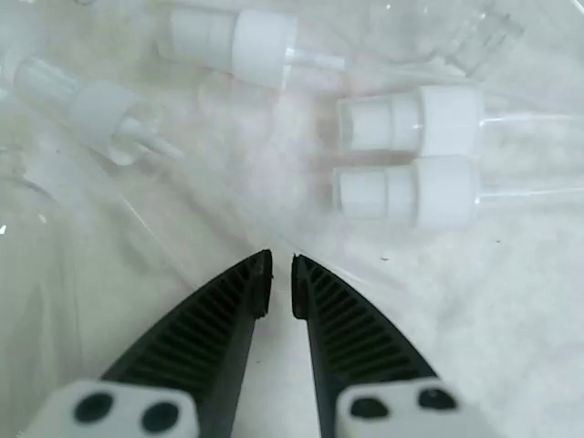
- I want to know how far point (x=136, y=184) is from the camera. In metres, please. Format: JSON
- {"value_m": 0.145}
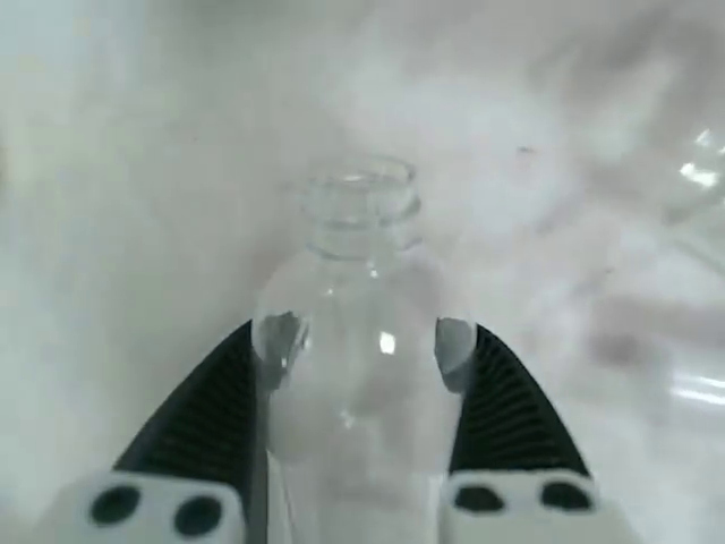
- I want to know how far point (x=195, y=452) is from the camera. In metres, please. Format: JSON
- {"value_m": 0.089}
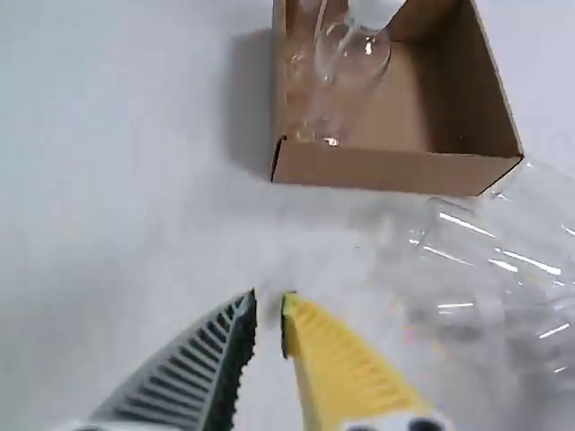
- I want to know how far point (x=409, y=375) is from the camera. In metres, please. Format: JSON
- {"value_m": 0.241}
